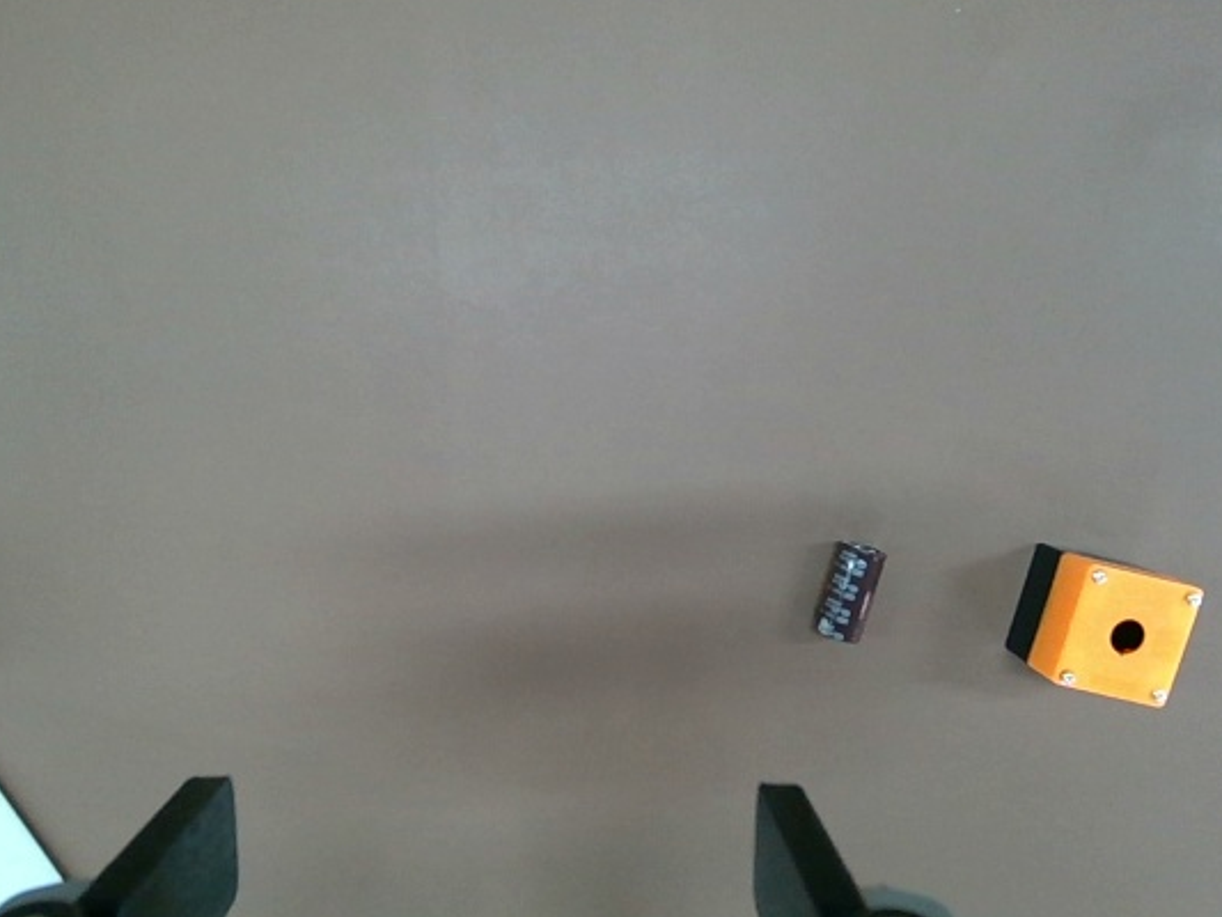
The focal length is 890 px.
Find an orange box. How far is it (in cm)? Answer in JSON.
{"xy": [1103, 626], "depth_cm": 52.8}
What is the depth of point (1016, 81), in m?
0.539
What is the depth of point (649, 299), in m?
0.564
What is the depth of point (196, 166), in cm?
55.8
